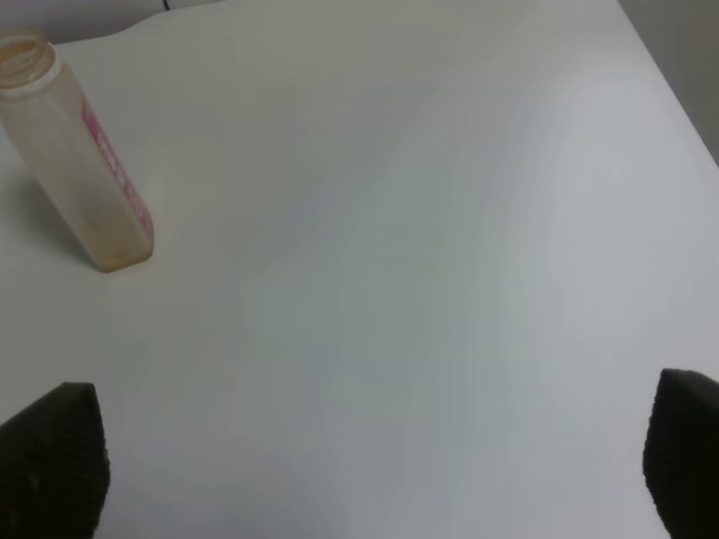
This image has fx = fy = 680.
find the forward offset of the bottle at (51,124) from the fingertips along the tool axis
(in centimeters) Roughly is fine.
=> ~25 cm
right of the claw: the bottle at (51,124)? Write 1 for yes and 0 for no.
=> 0
